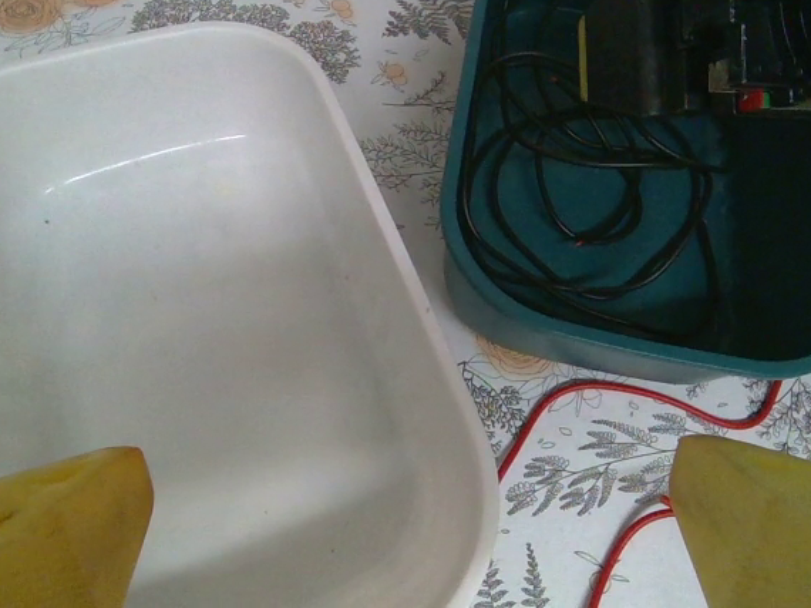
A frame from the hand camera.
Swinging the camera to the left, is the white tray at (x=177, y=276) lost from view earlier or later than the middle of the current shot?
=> Later.
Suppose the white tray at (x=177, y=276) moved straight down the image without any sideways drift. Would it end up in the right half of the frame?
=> No.
